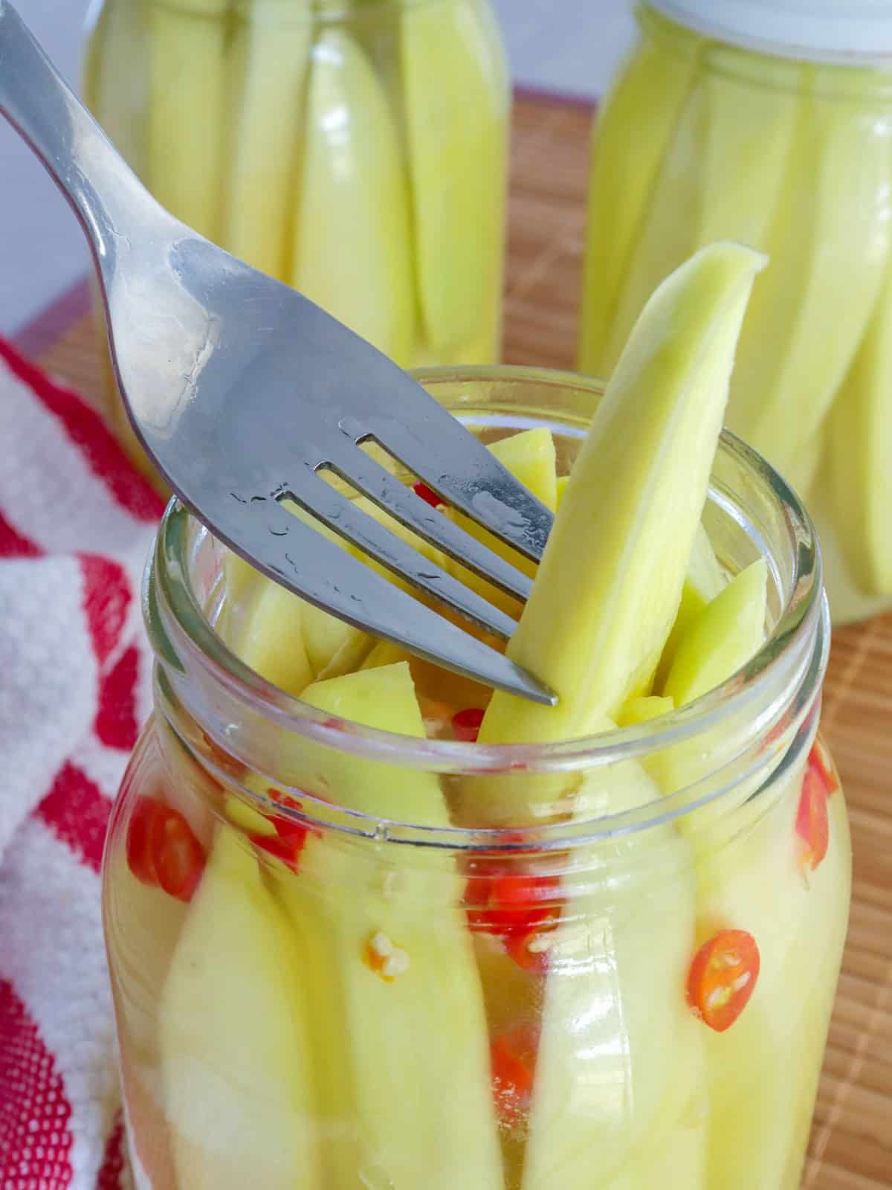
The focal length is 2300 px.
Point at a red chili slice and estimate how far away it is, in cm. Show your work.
Pixel: (812, 819)
Edge pixels: (810, 763), (814, 870)
Size in the image = √((814 − 810)² + (870 − 763)²) = 107 px
Actual size ≈ 1.2 cm
Depth = focal length × actual size ÷ size in the image = 2300 × 1.2 ÷ 107 = 25.8 cm
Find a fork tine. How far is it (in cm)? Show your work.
Pixel: (366, 598)
Edge pixels: (227, 517), (553, 705)
Size in the image = √((553 − 227)² + (705 − 517)²) = 376 px
Actual size ≈ 3.9 cm
Depth = focal length × actual size ÷ size in the image = 2300 × 3.9 ÷ 376 = 23.9 cm
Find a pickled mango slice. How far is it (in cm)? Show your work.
Pixel: (629, 505)
Edge pixels: (547, 737), (725, 244)
Size in the image = √((725 − 547)² + (737 − 244)²) = 524 px
Actual size ≈ 5.1 cm
Depth = focal length × actual size ÷ size in the image = 2300 × 5.1 ÷ 524 = 22.4 cm
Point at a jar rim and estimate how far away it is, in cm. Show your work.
Pixel: (458, 756)
Edge pixels: (158, 651), (824, 628)
Size in the image = √((824 − 158)² + (651 − 628)²) = 666 px
Actual size ≈ 6.6 cm
Depth = focal length × actual size ÷ size in the image = 2300 × 6.6 ÷ 666 = 22.8 cm
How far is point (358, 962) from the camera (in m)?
0.232
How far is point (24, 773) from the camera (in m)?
0.316
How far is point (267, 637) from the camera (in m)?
0.253
